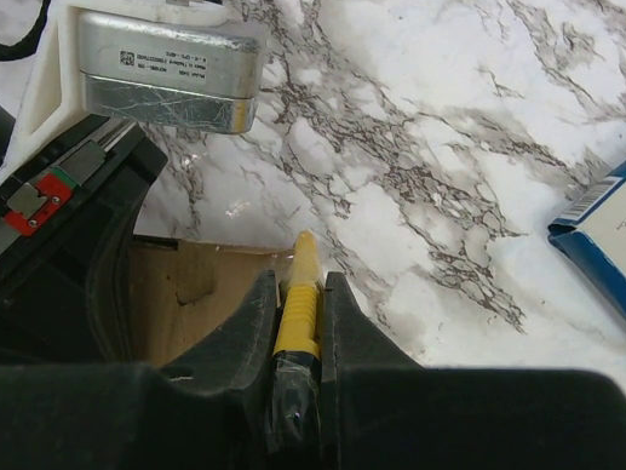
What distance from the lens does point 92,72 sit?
10.9cm

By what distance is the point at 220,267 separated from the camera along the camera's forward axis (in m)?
0.221

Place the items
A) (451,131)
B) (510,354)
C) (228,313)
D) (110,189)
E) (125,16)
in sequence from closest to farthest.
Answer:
(125,16) → (110,189) → (228,313) → (510,354) → (451,131)

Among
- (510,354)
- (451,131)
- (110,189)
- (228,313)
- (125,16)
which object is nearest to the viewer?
(125,16)

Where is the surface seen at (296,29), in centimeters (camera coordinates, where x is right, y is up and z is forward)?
(-1.1, 13.5, 30.9)

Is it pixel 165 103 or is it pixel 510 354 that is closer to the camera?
pixel 165 103

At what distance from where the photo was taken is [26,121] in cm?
11.4

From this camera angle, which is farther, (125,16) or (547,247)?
(547,247)

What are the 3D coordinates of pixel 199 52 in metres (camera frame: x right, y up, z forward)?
(-0.026, 0.042, 0.108)

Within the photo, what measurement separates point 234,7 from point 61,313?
0.762 ft

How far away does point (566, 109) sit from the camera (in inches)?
11.79

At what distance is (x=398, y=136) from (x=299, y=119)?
0.208ft

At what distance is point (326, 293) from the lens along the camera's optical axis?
12.8 centimetres

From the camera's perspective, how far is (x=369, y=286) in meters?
0.281

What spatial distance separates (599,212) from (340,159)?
0.493 ft

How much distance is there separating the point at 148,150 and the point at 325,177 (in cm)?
13.9

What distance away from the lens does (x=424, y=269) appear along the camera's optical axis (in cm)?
28.2

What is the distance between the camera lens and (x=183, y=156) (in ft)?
0.967

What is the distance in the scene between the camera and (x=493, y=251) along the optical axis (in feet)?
0.932

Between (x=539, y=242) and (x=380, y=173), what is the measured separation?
0.105 m

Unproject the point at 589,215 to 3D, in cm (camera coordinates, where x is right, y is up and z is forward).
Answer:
(15.3, 1.1, 25.8)

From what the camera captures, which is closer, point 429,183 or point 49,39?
point 49,39

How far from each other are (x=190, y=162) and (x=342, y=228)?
0.102 m
